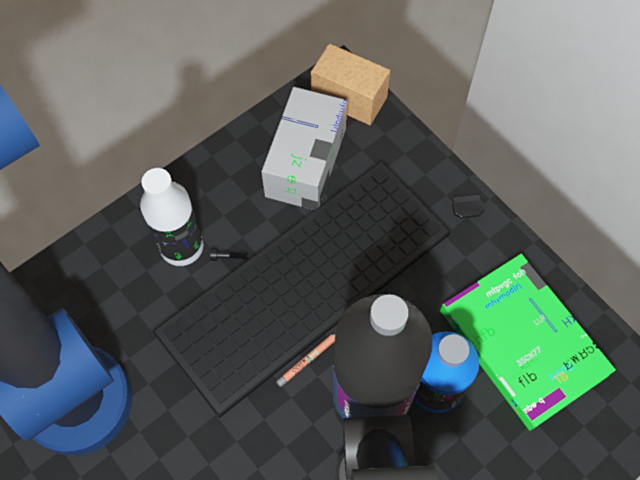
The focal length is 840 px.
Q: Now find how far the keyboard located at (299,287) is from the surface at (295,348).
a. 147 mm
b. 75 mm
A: b
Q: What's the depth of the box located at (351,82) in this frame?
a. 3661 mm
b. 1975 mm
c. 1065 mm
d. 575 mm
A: c
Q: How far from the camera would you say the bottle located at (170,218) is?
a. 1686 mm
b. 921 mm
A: b
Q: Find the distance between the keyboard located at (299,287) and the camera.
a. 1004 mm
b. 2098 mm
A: a
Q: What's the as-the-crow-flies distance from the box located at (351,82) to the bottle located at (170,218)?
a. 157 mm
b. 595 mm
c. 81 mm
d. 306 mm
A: d
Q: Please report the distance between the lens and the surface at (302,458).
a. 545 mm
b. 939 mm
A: b
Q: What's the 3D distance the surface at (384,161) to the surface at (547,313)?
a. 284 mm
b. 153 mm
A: a
